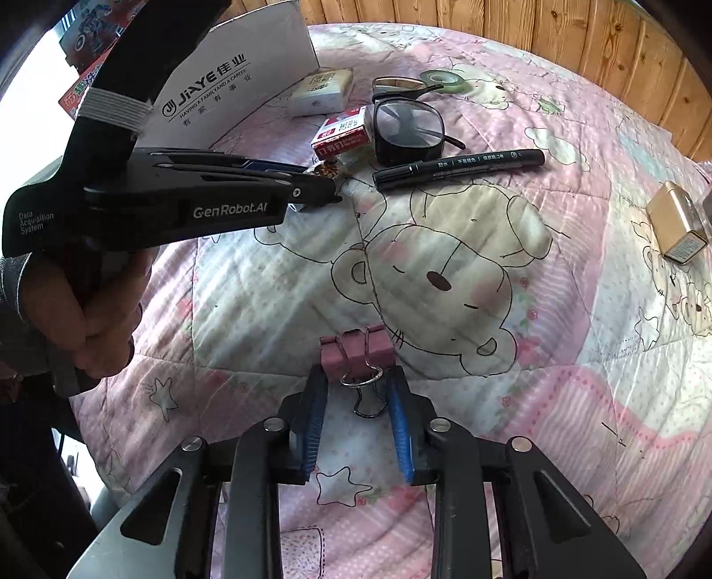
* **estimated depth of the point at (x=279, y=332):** 144 mm
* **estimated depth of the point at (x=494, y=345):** 122 mm
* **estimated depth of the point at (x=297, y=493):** 111 mm
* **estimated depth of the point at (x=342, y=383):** 119 mm
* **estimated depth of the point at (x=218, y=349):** 148 mm
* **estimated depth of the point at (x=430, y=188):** 162 mm
